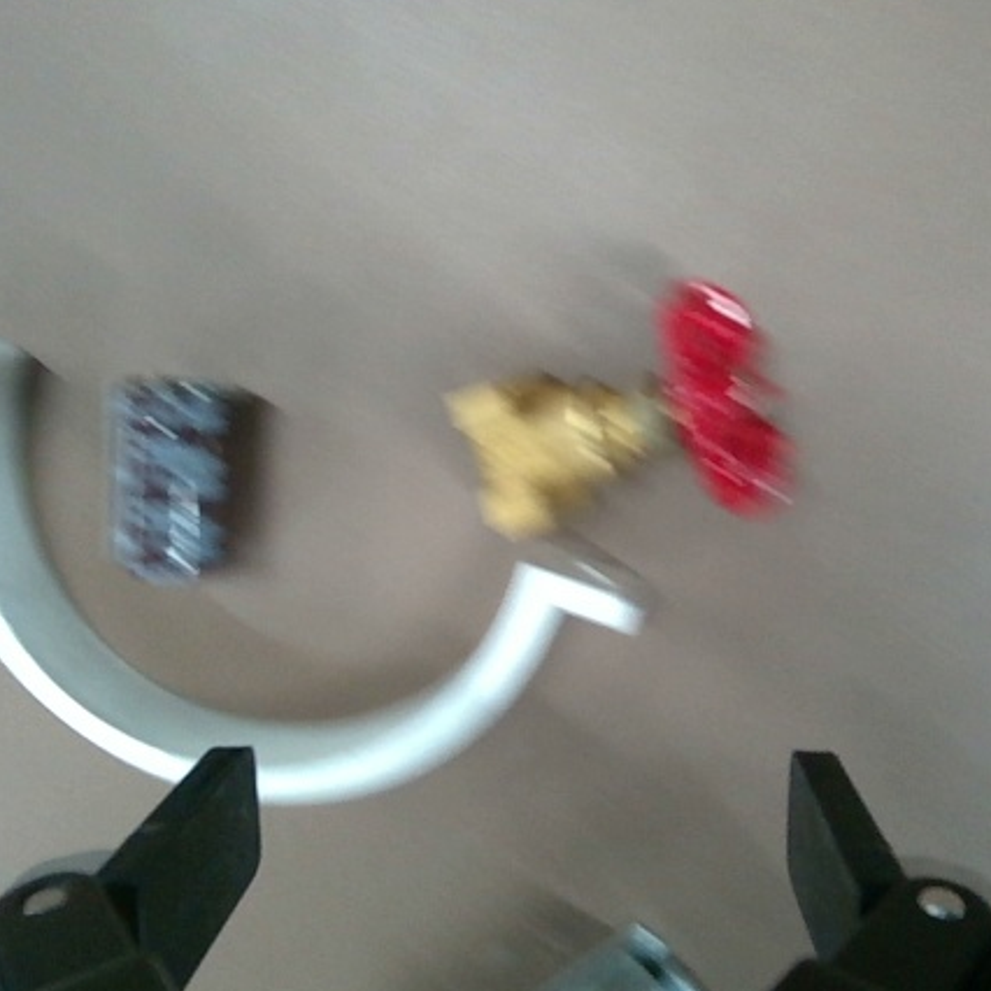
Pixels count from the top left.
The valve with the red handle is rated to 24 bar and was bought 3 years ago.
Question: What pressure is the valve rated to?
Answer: The valve is rated to 24 bar.

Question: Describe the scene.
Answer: A blurry view looks down on a plain greyish-brown surface with a few scattered objects. There is a curved white piece, a dark patterned block, a brass-coloured fitting with a red handle, and part of a greyish object at the bottom edge. Two black gripper fingers show in the lower corners.

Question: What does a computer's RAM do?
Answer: Temporarily stores data in use

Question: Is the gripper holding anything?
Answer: No, it's empty

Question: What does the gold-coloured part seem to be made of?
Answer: Metal, probably brass

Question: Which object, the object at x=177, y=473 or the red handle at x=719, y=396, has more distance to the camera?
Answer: the object at x=177, y=473

